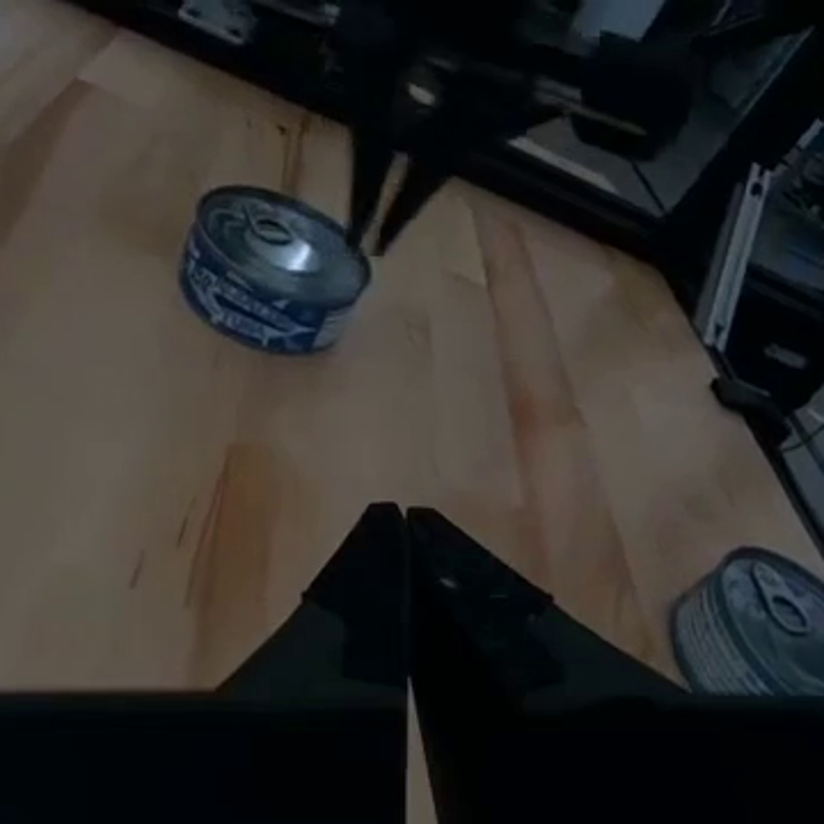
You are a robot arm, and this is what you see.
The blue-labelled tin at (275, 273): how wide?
~7.8 cm
